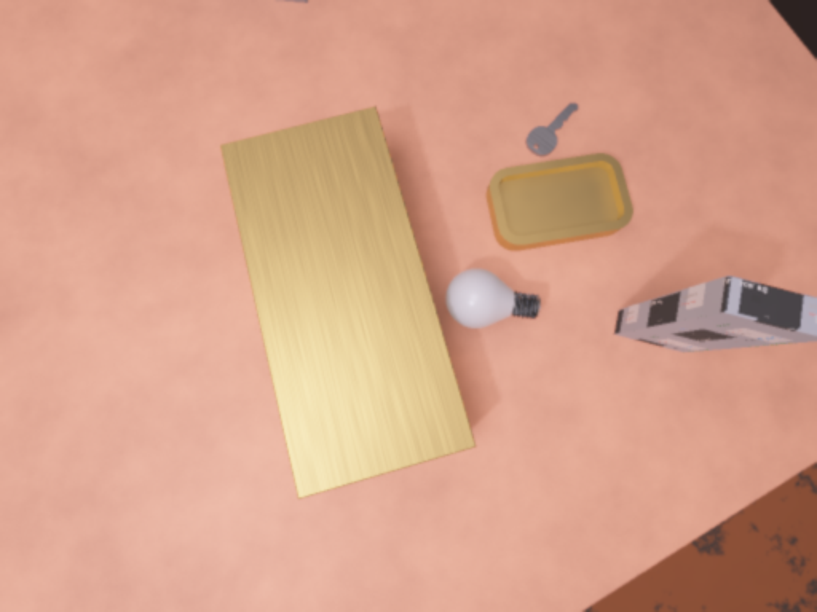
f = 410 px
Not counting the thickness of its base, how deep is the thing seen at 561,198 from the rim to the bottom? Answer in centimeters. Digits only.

0.8

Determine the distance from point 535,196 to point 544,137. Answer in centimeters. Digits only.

4.8

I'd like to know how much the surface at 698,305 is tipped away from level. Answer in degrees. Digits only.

90

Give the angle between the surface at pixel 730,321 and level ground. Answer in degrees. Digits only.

89

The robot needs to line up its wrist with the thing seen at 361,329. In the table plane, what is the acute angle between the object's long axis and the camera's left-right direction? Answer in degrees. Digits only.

74

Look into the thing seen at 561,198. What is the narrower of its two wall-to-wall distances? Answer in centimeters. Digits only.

4.4

